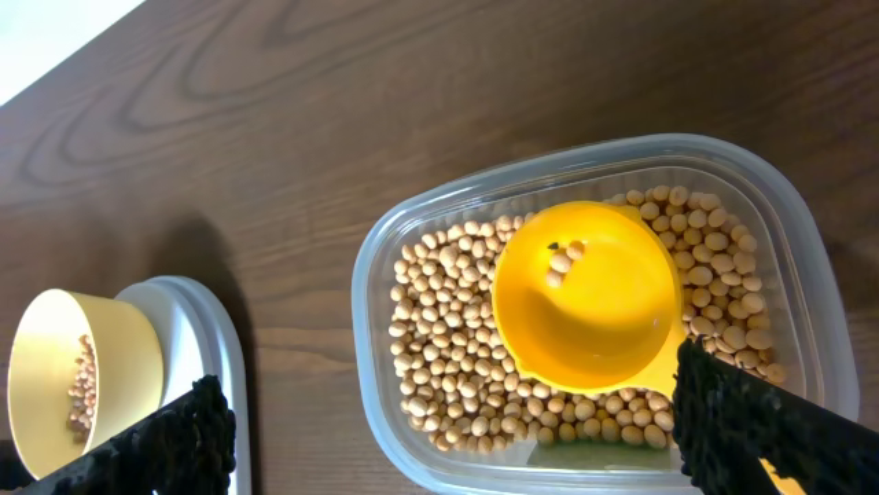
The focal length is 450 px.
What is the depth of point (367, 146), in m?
0.28
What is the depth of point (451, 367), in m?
0.19
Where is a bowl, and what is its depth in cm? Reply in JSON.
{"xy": [56, 385], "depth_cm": 31.7}
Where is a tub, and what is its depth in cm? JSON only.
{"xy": [378, 261], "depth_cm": 19.1}
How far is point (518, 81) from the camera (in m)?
0.24
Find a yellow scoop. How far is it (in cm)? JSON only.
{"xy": [584, 297], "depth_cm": 17.6}
